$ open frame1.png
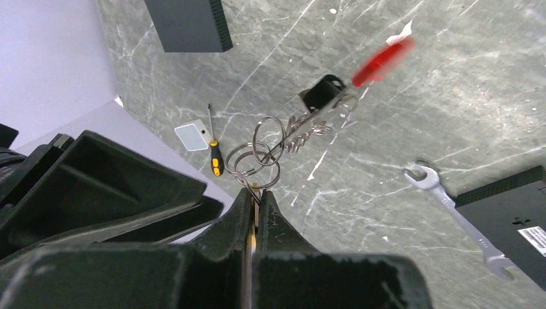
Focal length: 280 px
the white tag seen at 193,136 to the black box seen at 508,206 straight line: 59 cm
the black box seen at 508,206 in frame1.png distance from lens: 32 cm
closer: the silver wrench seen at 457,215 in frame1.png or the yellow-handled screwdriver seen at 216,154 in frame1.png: the silver wrench
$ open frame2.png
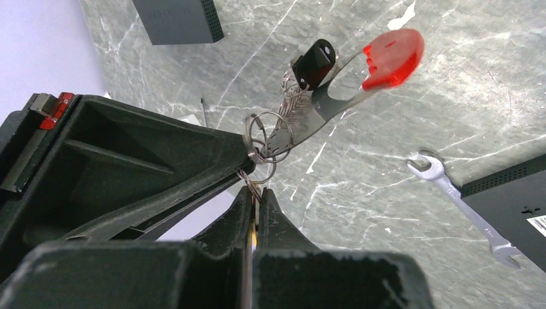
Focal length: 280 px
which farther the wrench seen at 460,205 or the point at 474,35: the wrench seen at 460,205
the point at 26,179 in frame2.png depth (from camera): 11 cm
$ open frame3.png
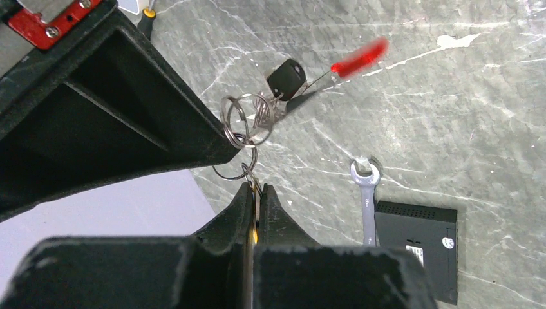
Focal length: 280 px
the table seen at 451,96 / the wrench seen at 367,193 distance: 17 cm
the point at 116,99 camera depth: 9 cm
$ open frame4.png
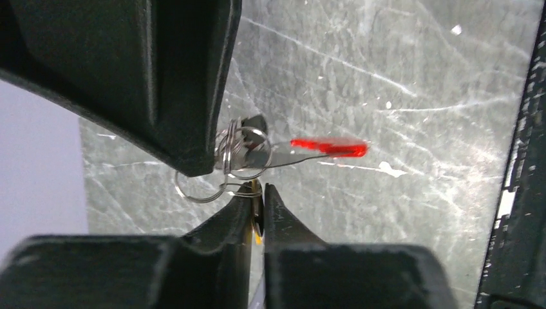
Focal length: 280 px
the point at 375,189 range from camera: 37 cm
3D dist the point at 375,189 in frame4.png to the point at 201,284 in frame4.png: 35 cm
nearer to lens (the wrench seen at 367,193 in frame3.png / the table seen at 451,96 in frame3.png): the table
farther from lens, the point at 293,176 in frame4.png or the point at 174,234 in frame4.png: the point at 174,234 in frame4.png
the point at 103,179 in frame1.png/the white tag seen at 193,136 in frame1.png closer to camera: the point at 103,179 in frame1.png
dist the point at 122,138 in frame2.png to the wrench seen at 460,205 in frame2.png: 42 cm
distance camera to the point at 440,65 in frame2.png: 29 cm
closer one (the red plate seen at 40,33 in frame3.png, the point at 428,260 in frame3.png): the red plate seen at 40,33 in frame3.png
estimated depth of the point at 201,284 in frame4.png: 5 cm
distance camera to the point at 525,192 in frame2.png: 30 cm
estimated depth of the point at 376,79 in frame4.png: 35 cm
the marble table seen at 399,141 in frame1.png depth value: 38 cm
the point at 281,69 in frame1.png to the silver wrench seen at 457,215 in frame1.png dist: 33 cm
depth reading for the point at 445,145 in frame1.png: 35 cm
